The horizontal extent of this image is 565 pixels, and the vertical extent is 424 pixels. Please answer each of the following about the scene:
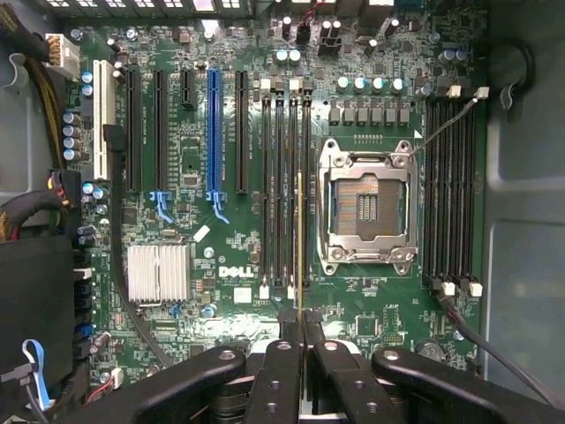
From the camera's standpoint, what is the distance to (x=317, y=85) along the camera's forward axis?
264 millimetres

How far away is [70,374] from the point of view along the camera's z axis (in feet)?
0.820

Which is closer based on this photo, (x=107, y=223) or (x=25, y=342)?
(x=25, y=342)

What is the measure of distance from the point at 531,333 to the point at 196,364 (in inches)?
8.90

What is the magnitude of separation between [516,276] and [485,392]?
7.46 inches

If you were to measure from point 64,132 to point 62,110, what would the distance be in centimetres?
1.8

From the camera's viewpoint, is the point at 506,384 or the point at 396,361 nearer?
the point at 396,361

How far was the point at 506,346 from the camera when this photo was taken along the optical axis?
246 mm

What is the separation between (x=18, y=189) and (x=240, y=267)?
0.159 meters

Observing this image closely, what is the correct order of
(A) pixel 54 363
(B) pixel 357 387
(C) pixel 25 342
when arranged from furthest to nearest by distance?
(A) pixel 54 363 > (C) pixel 25 342 > (B) pixel 357 387

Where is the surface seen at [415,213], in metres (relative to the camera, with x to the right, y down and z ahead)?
(0.103, -0.002, 0.266)

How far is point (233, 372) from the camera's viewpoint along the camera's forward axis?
0.312ft

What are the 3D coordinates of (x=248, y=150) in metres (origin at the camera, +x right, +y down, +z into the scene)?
(-0.025, -0.050, 0.264)

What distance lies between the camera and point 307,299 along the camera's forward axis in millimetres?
271

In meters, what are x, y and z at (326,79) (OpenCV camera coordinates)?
(0.034, -0.105, 0.264)

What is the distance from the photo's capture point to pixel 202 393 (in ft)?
0.308

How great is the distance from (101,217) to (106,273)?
0.043 meters

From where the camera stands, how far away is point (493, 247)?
0.261 metres

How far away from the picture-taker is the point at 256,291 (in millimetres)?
270

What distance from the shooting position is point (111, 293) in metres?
0.270

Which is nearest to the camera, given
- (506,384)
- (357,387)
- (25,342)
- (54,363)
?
(357,387)

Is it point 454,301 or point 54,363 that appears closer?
point 54,363

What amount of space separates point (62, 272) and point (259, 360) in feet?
0.621
